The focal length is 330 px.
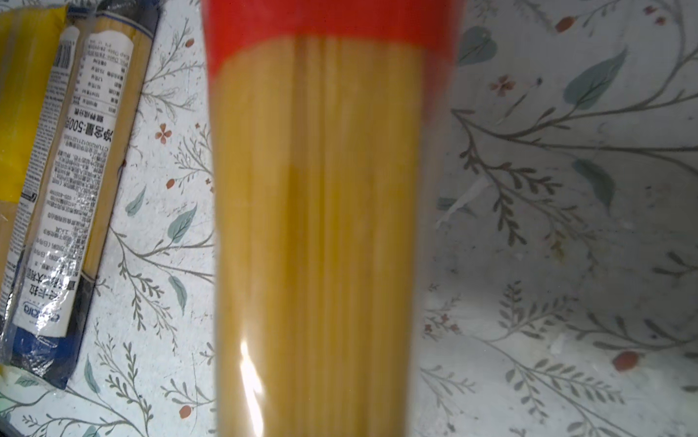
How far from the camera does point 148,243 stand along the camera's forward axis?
227 millimetres

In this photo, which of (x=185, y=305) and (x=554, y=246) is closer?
(x=554, y=246)

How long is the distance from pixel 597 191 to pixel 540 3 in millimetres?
93

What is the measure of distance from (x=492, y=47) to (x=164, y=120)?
217 millimetres

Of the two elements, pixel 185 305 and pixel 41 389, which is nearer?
pixel 185 305

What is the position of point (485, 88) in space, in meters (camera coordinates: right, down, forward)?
(0.071, -0.065, 0.185)

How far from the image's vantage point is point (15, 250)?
0.219 meters

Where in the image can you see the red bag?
(314, 187)

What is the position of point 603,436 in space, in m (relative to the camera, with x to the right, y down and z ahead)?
(0.115, 0.094, 0.166)

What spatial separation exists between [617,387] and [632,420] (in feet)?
0.045

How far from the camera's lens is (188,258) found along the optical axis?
8.61 inches

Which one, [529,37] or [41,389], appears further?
[41,389]

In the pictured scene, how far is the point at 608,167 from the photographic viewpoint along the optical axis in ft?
0.563

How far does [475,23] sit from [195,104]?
0.182 metres

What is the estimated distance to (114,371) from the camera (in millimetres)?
227

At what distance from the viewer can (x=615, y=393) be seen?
166 millimetres

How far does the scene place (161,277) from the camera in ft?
0.731

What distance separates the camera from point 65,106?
0.217 m
